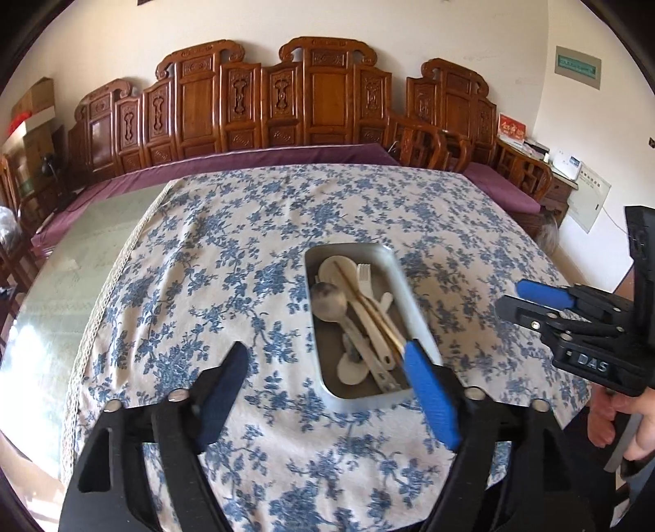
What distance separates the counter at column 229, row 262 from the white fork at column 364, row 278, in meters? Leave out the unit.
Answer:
0.215
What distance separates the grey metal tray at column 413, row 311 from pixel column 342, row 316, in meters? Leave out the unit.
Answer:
0.085
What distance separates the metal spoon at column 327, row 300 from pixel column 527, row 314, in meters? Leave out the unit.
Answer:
0.216
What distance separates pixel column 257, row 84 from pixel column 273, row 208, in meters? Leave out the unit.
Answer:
1.019
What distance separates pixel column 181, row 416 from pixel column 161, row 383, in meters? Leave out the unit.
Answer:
0.243
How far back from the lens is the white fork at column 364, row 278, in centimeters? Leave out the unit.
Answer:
34.8
